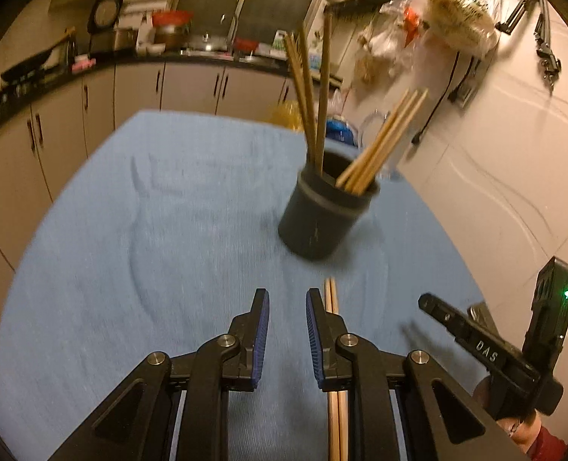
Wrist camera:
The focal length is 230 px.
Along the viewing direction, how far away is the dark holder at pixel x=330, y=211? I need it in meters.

Roughly 0.207 m from the viewpoint.

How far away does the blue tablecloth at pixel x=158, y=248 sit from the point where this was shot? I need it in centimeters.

Depth: 20.3 cm.

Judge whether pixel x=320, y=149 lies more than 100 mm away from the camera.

yes

